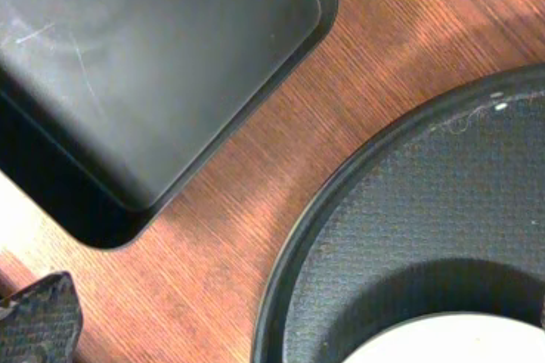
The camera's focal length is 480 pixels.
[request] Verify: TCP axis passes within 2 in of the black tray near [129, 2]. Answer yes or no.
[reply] No.
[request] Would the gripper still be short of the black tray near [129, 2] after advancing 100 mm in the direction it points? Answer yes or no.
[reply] Yes.
